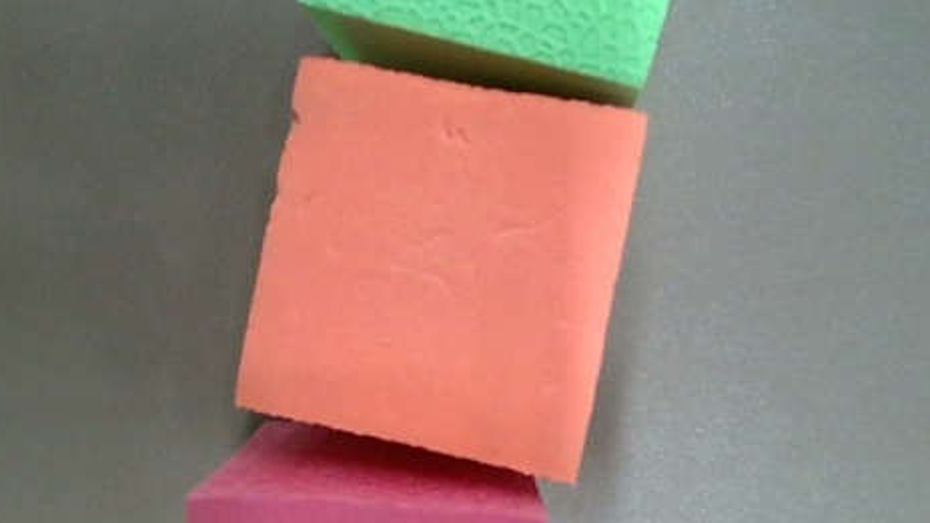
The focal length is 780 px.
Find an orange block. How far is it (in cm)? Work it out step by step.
Position in the image: (447, 229)
Endpoints: (405, 442), (474, 87)
Apparent size = sqrt((474 - 405)^2 + (442 - 87)^2) = 362 px
Real size ≈ 5.9 cm
Depth = focal length * real size / apparent size = 780 * 5.9 / 362 = 12.7 cm
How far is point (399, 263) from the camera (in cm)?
12.8
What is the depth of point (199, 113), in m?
0.191
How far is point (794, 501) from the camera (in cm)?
17.5
